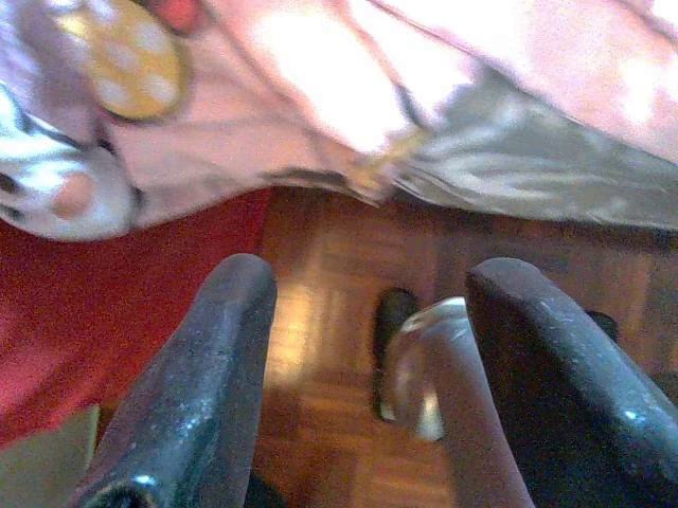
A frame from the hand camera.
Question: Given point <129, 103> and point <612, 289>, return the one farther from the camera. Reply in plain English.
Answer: Point <612, 289>.

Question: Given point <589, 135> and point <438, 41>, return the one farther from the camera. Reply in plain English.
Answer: Point <589, 135>.

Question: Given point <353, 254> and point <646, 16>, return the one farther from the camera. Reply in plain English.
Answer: Point <353, 254>.

